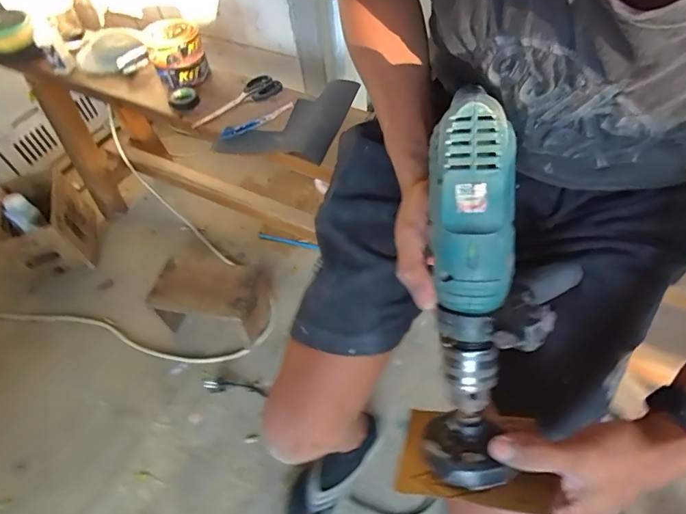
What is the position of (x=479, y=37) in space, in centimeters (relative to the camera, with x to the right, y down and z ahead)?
(9.7, -15.6, 29.2)

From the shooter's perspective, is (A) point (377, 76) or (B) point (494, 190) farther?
(A) point (377, 76)

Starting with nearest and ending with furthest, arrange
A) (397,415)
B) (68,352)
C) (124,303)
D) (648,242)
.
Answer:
1. (648,242)
2. (397,415)
3. (68,352)
4. (124,303)

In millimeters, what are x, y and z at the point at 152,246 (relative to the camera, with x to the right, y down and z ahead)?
(-582, -34, 1325)

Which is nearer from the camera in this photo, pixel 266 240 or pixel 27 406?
pixel 27 406

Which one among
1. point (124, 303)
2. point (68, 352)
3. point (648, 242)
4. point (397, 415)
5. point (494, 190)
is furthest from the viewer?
point (124, 303)

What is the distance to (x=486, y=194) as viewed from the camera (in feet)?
0.940

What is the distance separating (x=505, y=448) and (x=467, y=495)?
0.046 meters

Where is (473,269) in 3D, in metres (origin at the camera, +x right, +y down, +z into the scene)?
(0.092, 0.009, 0.294)

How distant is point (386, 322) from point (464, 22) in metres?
0.300

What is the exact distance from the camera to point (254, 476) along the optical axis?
2.957 ft

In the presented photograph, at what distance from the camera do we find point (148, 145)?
4.490ft

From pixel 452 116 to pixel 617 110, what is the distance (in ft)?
0.335

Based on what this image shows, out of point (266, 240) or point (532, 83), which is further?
point (266, 240)

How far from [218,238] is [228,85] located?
44.5 centimetres

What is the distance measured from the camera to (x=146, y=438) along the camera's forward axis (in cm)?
94.1

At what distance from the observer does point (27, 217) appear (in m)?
1.115

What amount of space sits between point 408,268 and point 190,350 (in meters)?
0.899

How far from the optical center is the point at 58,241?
3.779 feet

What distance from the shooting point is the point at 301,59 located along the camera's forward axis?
1102 mm

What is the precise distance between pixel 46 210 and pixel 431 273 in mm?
1189

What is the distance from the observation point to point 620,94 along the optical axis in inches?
9.64

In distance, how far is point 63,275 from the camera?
1187 millimetres
